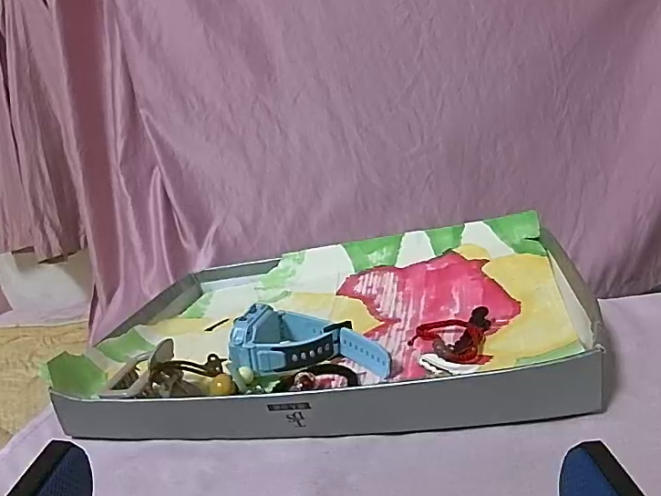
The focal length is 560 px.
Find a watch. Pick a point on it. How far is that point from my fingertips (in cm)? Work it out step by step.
Where the fingertips would meet: at (324, 441), depth ~ 12.9 cm
Watch: at (268, 340), depth ~ 37.9 cm
Forward = object depth - fingertip depth = 37.9 - 12.9 = 25.0 cm
Right of the fingertips ~ -3.6 cm
Down from the fingertips ~ 0.0 cm
Distance = sqrt(forward**2 + right**2 + down**2) = sqrt(25.0**2 + (-3.6)**2 + 0.0**2) = 25.3 cm
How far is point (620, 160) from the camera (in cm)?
95.8
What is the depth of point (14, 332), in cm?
164.9
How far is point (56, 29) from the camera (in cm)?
106.6
